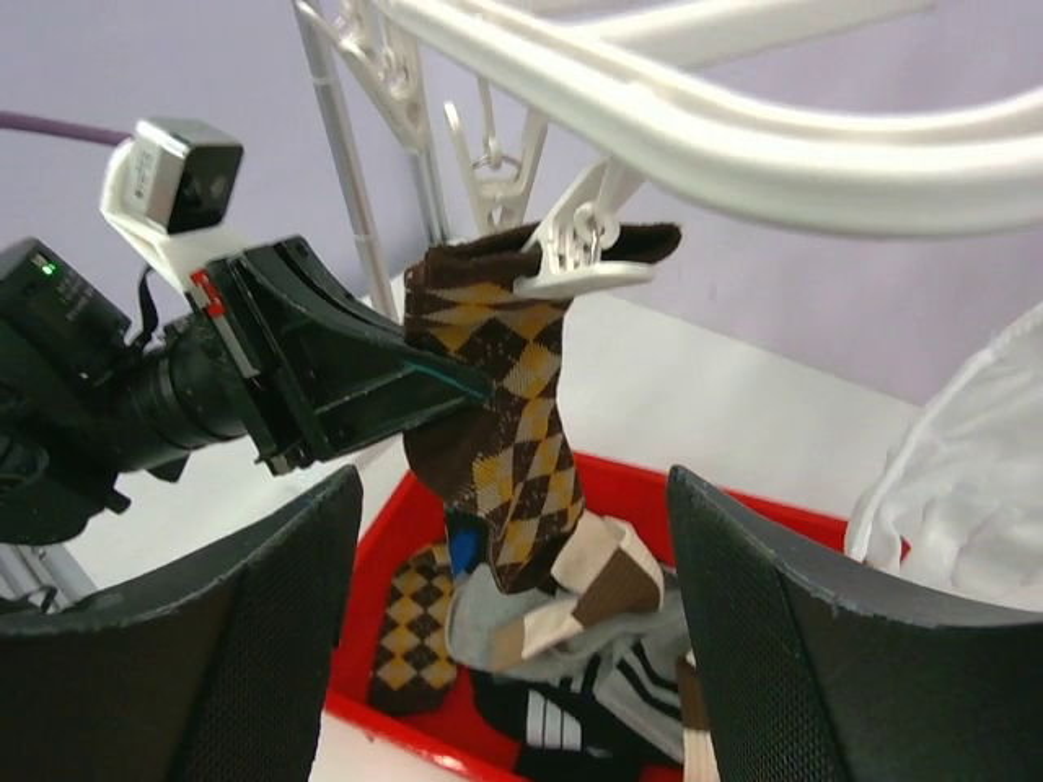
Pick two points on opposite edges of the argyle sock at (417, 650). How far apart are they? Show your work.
True size ≈ 14.7 cm
Edges: (407, 712), (435, 545)
Apparent size = √((435 - 407)² + (712 - 545)²) = 169 px
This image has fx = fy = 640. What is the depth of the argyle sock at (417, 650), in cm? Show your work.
Depth = focal length × true size / apparent size = 640 × 14.7 / 169 = 55.7 cm
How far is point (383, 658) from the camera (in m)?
0.548
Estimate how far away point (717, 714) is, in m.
0.111
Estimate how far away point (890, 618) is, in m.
0.062
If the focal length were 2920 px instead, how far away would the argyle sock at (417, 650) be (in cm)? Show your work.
Depth = focal length × true size / apparent size = 2920 × 14.7 / 169 = 254.0 cm
